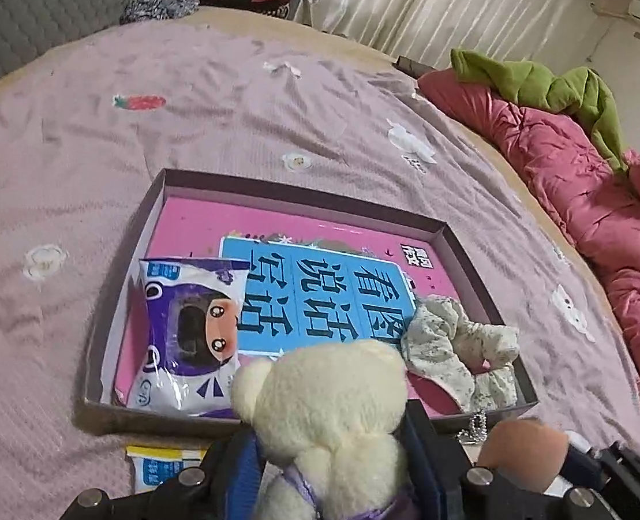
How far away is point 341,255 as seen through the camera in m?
0.321

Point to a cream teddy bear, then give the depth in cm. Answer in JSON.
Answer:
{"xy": [324, 392], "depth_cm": 9.6}

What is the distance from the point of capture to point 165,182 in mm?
297

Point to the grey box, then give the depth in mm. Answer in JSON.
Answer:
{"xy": [283, 189], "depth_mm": 328}

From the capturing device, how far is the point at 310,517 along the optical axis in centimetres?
7.4

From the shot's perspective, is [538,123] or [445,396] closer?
[445,396]

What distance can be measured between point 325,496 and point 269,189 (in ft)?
0.929

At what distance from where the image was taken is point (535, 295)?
0.397 m

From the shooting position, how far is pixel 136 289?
218 millimetres

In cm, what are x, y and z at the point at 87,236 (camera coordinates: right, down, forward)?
(-18.1, -2.6, 23.4)

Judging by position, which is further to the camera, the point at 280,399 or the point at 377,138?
the point at 377,138

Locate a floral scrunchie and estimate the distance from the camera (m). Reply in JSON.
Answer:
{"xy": [456, 351], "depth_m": 0.253}

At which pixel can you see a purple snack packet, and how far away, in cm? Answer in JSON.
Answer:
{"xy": [191, 334], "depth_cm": 18.5}

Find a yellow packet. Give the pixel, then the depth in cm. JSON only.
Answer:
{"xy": [156, 467], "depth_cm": 13.8}

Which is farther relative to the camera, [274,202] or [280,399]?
[274,202]

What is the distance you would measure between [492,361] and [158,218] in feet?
0.959

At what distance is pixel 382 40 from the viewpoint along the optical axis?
2.316 meters

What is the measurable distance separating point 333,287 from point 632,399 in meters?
0.468

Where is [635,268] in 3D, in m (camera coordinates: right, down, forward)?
(0.667, -0.016, 0.535)

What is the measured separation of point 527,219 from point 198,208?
560mm

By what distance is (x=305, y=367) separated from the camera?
103 mm

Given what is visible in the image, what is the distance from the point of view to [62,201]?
245mm
